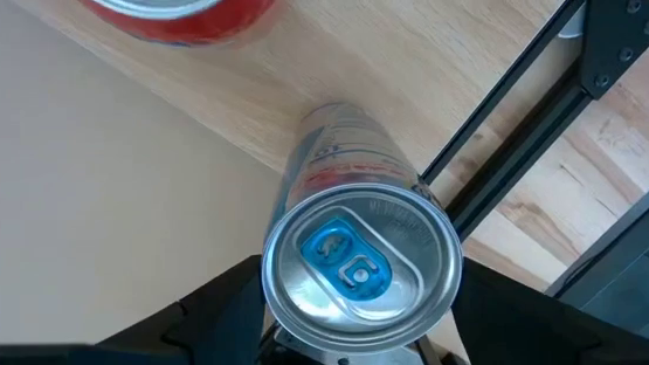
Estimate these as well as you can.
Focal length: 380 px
Input: am i left of the red can at pixel x=170, y=19
Write 1 for yes and 0 for no.
Output: 0
Input: Tell me the along-axis distance from the gripper's tips to the red can at pixel x=170, y=19.
Output: The red can at pixel x=170, y=19: 0.5 cm.
Input: I'm the arm. In my wrist camera, how far is the slim silver can at pixel x=361, y=257 above or below where I'm pointing?
Output: It's 1.0 cm up.
